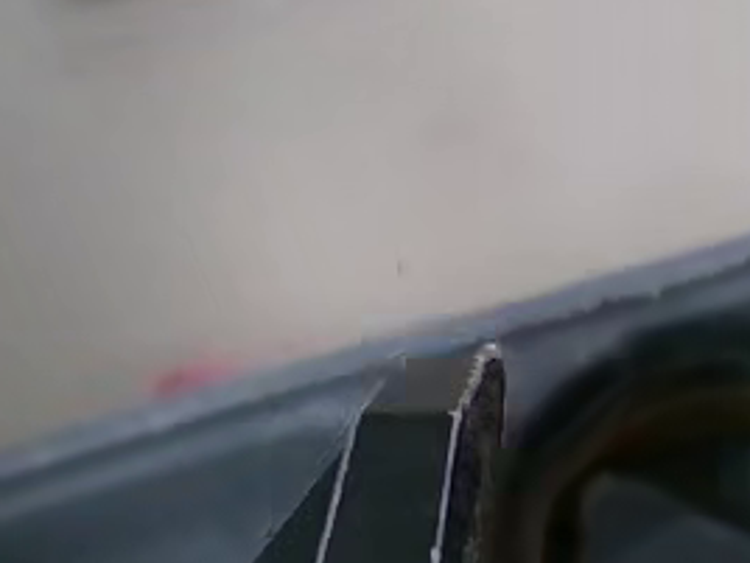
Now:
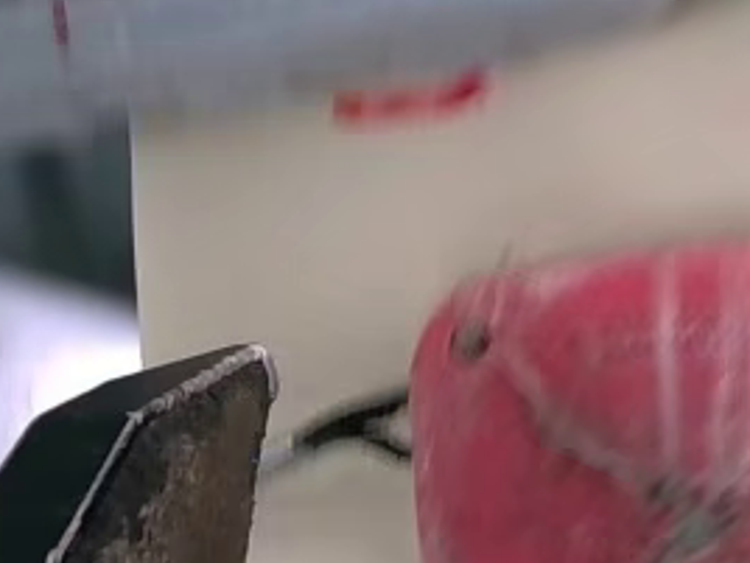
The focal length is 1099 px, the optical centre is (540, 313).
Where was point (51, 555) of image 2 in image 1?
on the gripper
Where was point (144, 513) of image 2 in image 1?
on the gripper
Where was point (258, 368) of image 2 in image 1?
on the gripper
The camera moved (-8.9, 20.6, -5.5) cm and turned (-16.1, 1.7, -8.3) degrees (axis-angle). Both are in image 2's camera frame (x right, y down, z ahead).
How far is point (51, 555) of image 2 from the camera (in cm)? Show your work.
Same point in image 1: it moves with the camera, so can't triangulate
Depth ~ 6.1 cm
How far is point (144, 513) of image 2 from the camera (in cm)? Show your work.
Same point in image 1: it moves with the camera, so can't triangulate
Depth ~ 7.2 cm
